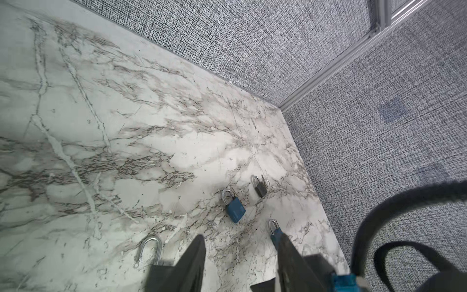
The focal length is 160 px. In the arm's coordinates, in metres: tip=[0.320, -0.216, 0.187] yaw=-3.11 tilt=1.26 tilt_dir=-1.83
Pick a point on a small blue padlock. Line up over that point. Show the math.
Small blue padlock: at (236, 210)
Going straight down, the gripper lands at: (138, 270)
Gap right in the picture ~ 0.142 m
Gap up in the picture ~ 0.099 m
Picture right, in the arm's axes = (cos(yaw), sin(yaw)) = (cos(-3.11), sin(-3.11)) = (-1.000, -0.032)
Picture up, in the arm's axes = (-sin(yaw), cos(yaw)) = (0.032, -1.000)
Move = gap right * picture right + gap up * picture up = 0.142 * (-1.000, -0.032) + 0.099 * (0.032, -1.000) = (-0.139, -0.104) m
Goal = tip + move = (0.320, -0.216) + (-0.139, -0.104) = (0.181, -0.320) m
Length of the move = sqrt((-0.139)**2 + (-0.104)**2) = 0.174 m
Lined up already (within 0.02 m)? 0.174 >= 0.02, so no
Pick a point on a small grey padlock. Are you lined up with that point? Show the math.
Small grey padlock: at (261, 187)
Going straight down, the gripper lands at: (138, 270)
Gap right in the picture ~ 0.232 m
Gap up in the picture ~ 0.178 m
Picture right, in the arm's axes = (cos(yaw), sin(yaw)) = (cos(-3.11), sin(-3.11)) = (-1.000, -0.032)
Picture up, in the arm's axes = (-sin(yaw), cos(yaw)) = (0.032, -1.000)
Move = gap right * picture right + gap up * picture up = 0.232 * (-1.000, -0.032) + 0.178 * (0.032, -1.000) = (-0.226, -0.185) m
Goal = tip + move = (0.320, -0.216) + (-0.226, -0.185) = (0.094, -0.401) m
Length of the move = sqrt((-0.226)**2 + (-0.185)**2) = 0.292 m
Lined up (within 0.02 m)? 0.292 >= 0.02, so no
